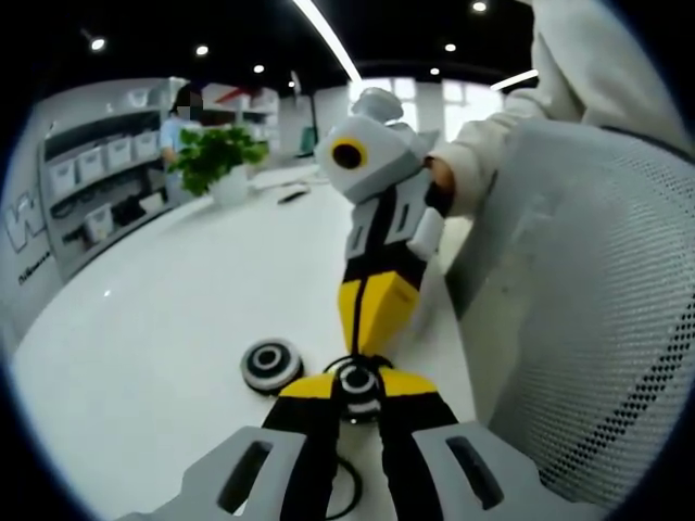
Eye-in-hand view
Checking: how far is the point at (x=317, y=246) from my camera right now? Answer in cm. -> That's 32.3 centimetres.
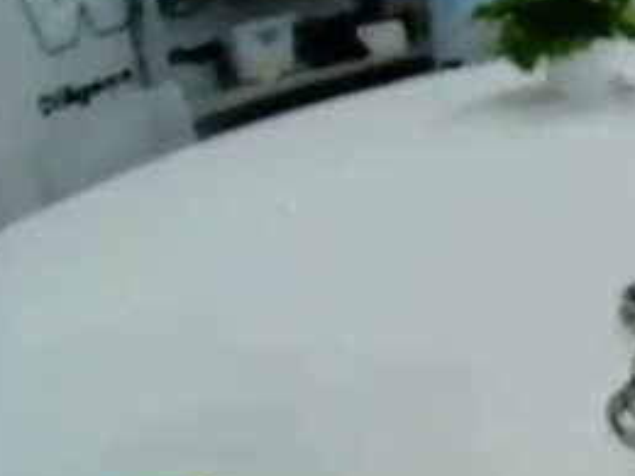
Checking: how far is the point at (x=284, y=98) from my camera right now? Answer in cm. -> That's 282.6 centimetres.
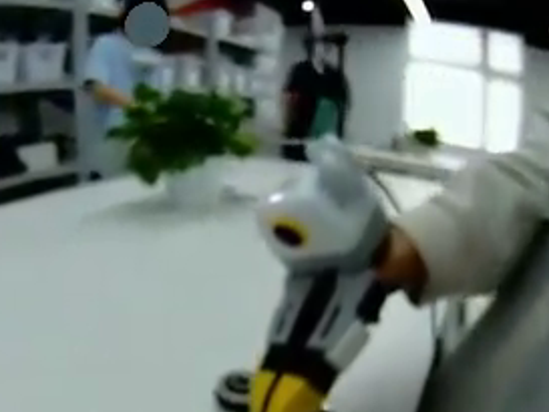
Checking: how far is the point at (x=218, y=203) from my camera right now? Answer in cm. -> That's 104.6 centimetres.
